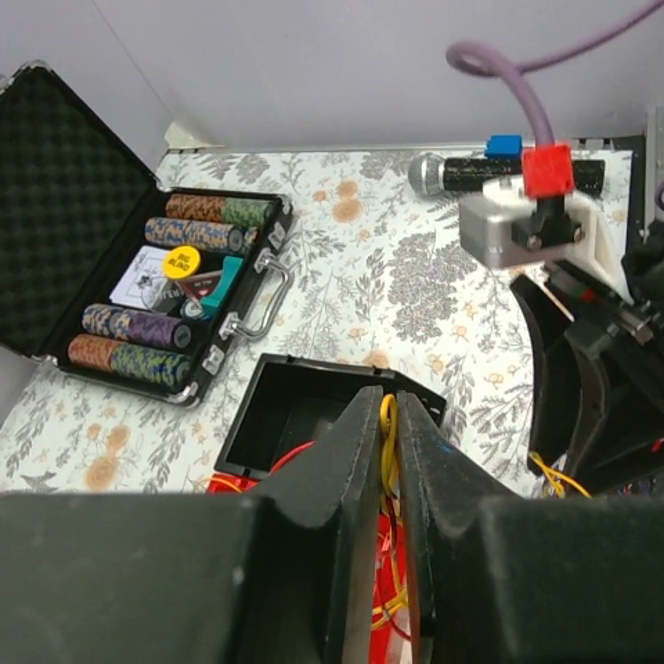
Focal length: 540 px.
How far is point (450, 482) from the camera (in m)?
0.084
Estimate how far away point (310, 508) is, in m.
0.071
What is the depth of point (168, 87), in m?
0.843
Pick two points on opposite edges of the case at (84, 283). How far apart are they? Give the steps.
Physical size ≈ 29.7 cm
Endpoints: (42, 360), (148, 169)
Size in pixels = sqrt((148 - 42)^2 + (360 - 169)^2) = 218 px
